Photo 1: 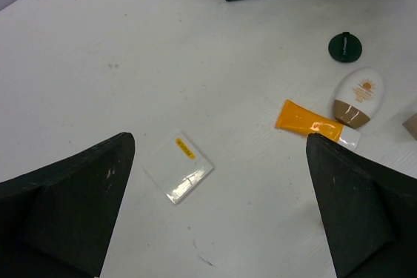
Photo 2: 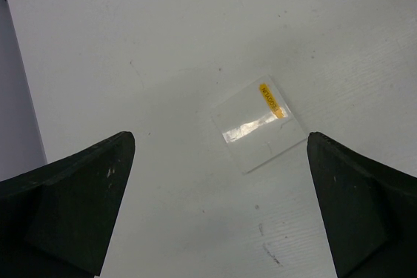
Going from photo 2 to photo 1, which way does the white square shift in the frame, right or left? Left.
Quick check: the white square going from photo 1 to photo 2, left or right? Right.
